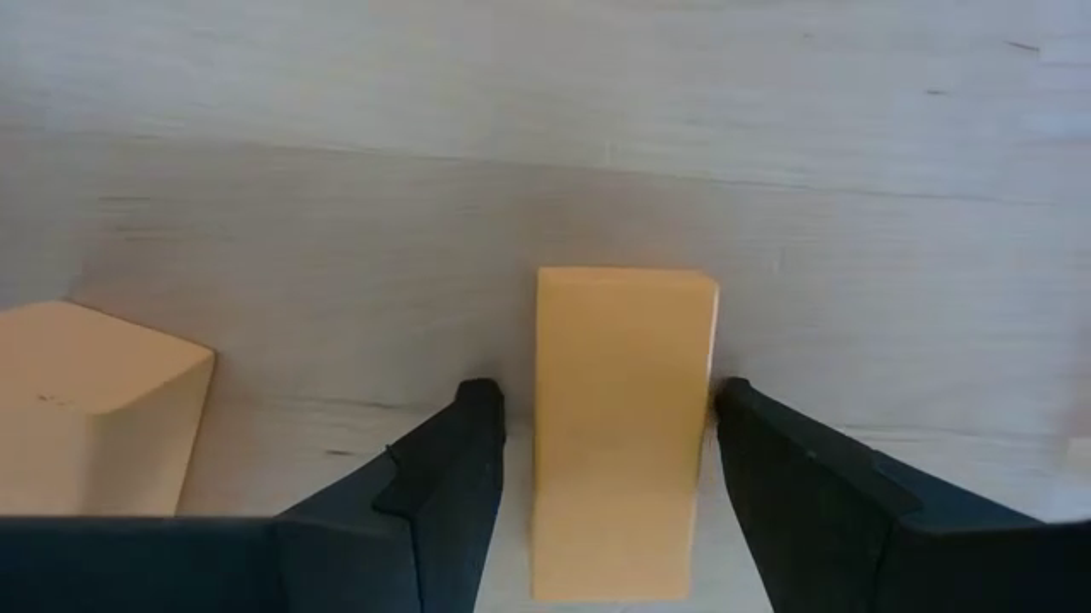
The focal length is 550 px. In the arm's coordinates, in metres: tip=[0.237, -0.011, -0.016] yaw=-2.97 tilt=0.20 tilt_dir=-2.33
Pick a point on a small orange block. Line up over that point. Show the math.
Small orange block: pixel (623, 424)
Spot straight below the gripper: (601, 409)
Gap right in the picture ≈ 0.000 m
Gap up in the picture ≈ 0.004 m
Picture right, in the arm's axes = (cos(yaw), sin(yaw)) = (cos(-2.97), sin(-2.97)) = (-0.985, -0.171)
Picture up, in the arm's axes = (-sin(yaw), cos(yaw)) = (0.171, -0.985)
Move = gap right × picture right + gap up × picture up = 0.000 × (-0.985, -0.171) + 0.004 × (0.171, -0.985) = (0.001, -0.004) m
New position = tip + move = (0.237, -0.011) + (0.001, -0.004) = (0.238, -0.015) m
Distance to move = √(0.001² + (-0.004)²) = 0.004 m
Lined up to begin with (within 0.02 m)? 0.004 < 0.02, so yes
